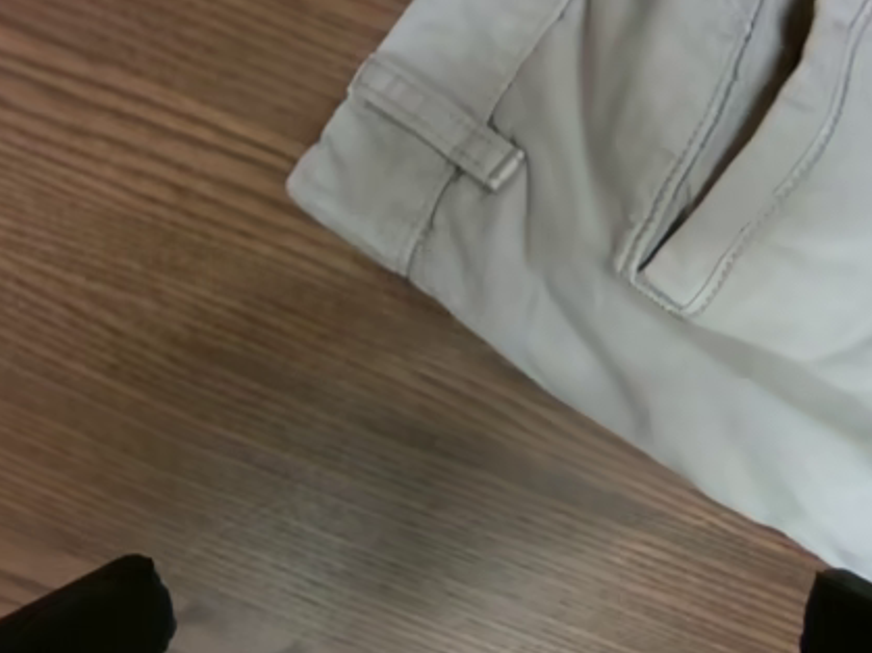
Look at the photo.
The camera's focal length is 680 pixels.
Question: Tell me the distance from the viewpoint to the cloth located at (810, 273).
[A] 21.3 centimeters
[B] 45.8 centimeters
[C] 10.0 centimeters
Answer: [A] 21.3 centimeters

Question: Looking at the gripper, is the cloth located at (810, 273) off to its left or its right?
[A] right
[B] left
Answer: [A] right

